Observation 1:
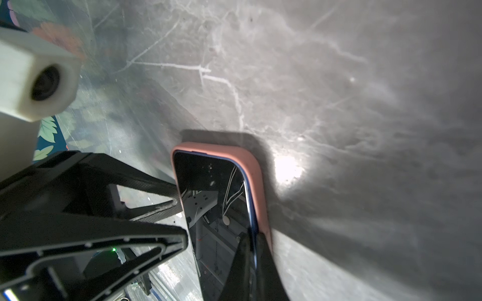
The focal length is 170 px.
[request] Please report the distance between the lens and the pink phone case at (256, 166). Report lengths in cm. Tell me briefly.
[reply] About 9.1 cm from the camera.
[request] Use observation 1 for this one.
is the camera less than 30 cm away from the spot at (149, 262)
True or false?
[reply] true
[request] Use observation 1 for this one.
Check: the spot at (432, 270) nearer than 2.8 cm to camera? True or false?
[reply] false
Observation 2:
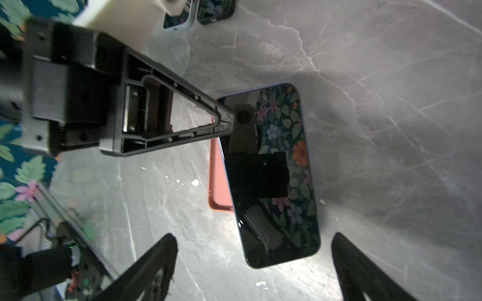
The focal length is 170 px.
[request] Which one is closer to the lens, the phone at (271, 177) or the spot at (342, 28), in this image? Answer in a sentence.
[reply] That's the phone at (271, 177).
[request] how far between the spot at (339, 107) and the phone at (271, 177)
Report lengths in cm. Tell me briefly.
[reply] Just about 10.8 cm.
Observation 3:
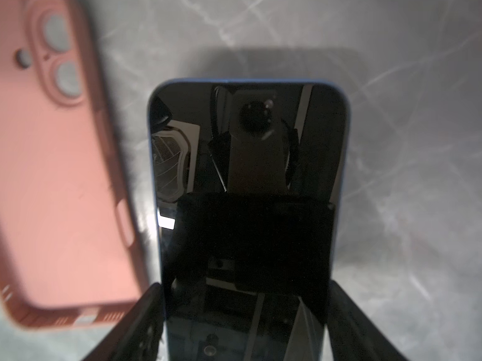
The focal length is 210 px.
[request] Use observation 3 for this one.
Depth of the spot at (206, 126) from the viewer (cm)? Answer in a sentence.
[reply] The camera is 7.7 cm from the spot at (206, 126).
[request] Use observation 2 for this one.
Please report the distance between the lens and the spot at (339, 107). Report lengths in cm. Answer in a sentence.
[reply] I'd say 18.8 cm.
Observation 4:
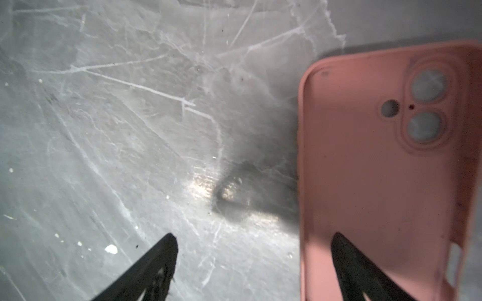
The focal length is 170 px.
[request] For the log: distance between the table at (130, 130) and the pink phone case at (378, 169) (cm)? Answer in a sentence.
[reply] It's about 15.8 cm.
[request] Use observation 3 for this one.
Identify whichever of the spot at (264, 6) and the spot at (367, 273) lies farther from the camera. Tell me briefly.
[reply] The spot at (367, 273), by depth.
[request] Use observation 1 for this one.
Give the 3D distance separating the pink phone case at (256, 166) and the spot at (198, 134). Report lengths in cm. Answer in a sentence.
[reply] That's roughly 5.0 cm.
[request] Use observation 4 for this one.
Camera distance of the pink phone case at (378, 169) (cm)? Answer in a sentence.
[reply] Its depth is about 9.0 cm.
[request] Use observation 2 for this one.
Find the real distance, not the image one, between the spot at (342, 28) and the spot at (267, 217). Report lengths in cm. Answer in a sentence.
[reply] My estimate is 21.7 cm.
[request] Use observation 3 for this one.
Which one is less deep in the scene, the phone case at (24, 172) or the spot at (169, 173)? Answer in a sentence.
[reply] The spot at (169, 173) is nearer.
